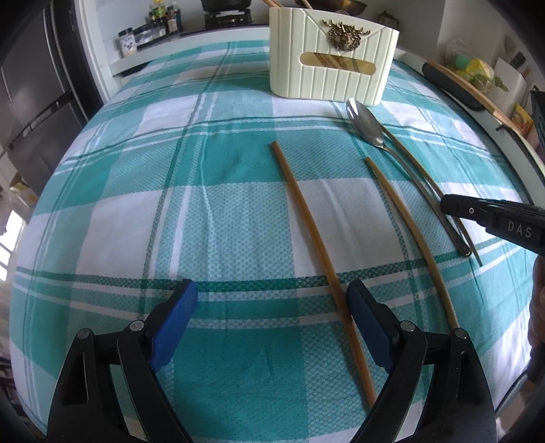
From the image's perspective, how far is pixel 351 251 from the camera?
0.13m

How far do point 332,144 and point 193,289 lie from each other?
0.17 m

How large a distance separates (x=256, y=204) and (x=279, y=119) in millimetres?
117

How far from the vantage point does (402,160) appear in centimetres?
17.7

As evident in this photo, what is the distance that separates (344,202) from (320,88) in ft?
0.57

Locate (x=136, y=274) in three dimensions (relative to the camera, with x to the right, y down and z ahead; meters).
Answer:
(-0.092, 0.034, 0.120)

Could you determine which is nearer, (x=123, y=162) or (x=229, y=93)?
(x=123, y=162)

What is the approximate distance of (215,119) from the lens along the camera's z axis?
0.21 metres

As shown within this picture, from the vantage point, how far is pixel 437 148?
0.20m

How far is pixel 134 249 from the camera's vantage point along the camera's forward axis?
12.9 centimetres

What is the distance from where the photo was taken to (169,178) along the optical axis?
0.16 m

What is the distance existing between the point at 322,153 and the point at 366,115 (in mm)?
78

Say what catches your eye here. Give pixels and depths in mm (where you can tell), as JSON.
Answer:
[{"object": "wooden board", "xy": [478, 93]}, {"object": "dark fridge", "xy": [34, 85]}, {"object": "teal plaid cloth", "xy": [204, 204], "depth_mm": 149}]

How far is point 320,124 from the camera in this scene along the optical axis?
202 mm

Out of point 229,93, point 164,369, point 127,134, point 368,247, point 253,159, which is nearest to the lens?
point 164,369

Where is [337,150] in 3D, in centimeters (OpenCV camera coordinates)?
(6.2, -7.0, 18.1)

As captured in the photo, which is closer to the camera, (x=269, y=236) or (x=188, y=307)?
(x=188, y=307)

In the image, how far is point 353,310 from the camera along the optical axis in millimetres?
101
